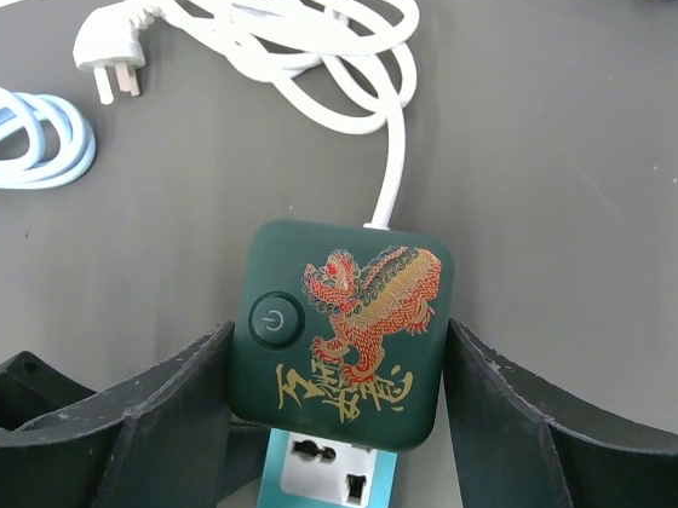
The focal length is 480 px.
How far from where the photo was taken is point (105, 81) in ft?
0.860

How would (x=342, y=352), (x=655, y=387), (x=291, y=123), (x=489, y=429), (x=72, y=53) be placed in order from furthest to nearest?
(x=72, y=53), (x=291, y=123), (x=655, y=387), (x=342, y=352), (x=489, y=429)

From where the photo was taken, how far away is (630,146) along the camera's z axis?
194 mm

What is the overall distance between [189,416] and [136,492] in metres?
0.024

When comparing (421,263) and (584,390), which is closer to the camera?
(421,263)

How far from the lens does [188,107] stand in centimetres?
26.8

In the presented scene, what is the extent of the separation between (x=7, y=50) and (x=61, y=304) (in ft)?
0.596

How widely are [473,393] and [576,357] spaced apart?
102mm

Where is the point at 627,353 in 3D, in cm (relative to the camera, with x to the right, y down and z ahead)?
(11.4, 3.9, 18.1)

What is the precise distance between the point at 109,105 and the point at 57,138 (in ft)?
0.114

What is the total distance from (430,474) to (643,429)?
0.465 feet

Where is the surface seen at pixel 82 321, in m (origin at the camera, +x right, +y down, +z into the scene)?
(-0.142, 0.037, 0.265)

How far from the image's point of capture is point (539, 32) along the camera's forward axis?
21.4 centimetres

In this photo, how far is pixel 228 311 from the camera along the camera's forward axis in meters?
0.238

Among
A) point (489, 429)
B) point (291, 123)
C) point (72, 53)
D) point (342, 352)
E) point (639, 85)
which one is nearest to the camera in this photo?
point (489, 429)

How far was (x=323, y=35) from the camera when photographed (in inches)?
8.54

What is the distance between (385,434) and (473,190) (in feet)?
0.425

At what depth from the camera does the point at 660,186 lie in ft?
0.616

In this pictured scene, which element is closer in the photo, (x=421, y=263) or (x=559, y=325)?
(x=421, y=263)

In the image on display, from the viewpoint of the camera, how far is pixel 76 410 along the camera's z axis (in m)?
0.081

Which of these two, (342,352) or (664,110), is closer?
(342,352)

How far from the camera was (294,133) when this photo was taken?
244mm

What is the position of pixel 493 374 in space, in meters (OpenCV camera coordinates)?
(0.033, 0.026, 0.099)
